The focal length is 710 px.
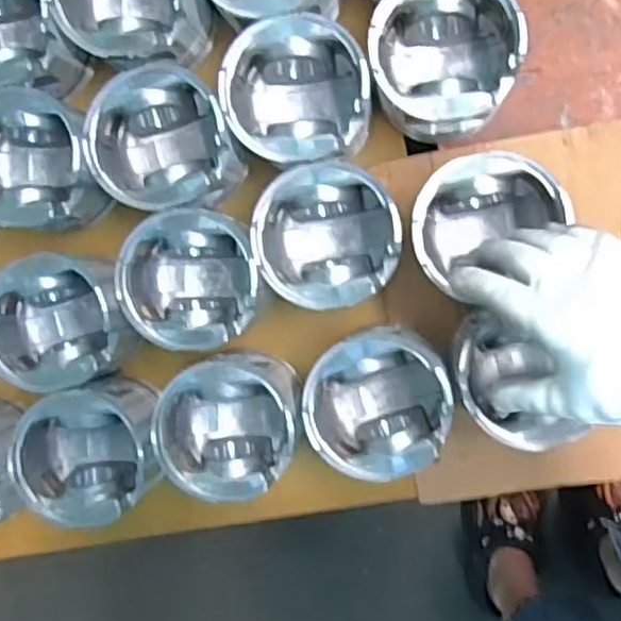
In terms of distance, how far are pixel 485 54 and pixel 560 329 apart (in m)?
0.26

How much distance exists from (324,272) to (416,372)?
11.2 cm

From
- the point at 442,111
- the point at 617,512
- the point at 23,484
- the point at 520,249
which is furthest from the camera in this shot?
the point at 617,512

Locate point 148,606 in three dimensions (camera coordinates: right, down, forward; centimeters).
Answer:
(-32.3, 58.9, 142.9)

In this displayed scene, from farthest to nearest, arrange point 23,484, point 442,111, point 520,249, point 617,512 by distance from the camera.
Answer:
point 617,512, point 23,484, point 442,111, point 520,249

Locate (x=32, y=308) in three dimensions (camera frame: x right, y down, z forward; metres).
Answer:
(-0.240, -0.002, 0.616)

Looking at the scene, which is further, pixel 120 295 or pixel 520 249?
pixel 120 295

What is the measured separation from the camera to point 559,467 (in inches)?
23.69

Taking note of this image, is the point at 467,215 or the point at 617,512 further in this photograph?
the point at 617,512

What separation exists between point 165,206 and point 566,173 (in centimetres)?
33.0

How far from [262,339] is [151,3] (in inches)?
12.02

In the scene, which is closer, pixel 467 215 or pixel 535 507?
pixel 467 215

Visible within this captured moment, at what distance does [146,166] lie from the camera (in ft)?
1.98

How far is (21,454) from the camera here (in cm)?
58.4

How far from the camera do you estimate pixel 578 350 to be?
15.73 inches

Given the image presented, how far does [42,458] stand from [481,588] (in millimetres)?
723

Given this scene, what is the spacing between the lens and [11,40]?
623mm

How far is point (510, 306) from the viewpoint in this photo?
1.398ft

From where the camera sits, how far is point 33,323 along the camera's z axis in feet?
2.02

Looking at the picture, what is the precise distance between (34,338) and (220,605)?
0.98m

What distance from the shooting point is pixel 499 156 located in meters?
0.51

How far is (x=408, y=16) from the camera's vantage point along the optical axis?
0.54 metres

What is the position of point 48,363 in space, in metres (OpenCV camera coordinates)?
(-0.213, 0.043, 0.579)
